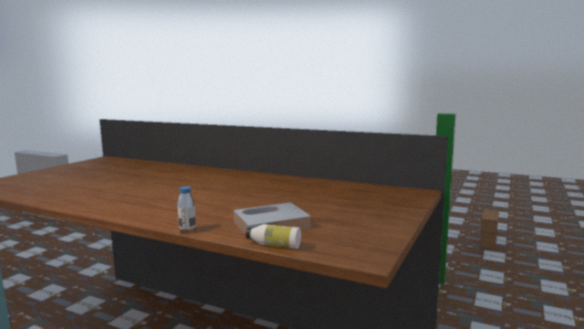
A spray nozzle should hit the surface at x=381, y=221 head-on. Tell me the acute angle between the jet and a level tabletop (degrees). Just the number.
90
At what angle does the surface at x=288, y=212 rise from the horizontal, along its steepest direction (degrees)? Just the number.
1
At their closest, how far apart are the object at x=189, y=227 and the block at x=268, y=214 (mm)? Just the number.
117
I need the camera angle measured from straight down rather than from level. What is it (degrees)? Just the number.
78
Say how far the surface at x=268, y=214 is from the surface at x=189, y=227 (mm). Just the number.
225
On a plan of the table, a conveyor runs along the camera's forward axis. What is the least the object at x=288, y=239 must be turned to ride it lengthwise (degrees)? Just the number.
73
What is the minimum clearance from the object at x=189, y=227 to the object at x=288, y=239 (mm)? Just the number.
174
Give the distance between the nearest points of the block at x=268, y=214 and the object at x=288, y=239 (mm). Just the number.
14
